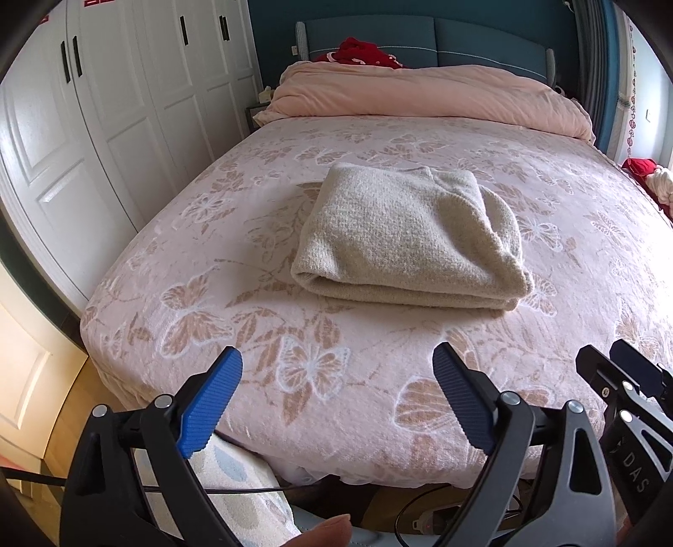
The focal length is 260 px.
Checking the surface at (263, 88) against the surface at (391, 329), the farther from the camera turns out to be the surface at (263, 88).
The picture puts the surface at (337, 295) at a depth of 26.6 centimeters.
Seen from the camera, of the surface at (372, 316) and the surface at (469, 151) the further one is the surface at (469, 151).
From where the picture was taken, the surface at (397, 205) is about 27.1 centimeters away.
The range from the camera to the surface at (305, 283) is 26.4 centimeters.
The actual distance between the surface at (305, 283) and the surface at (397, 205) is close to 12.9 centimeters.
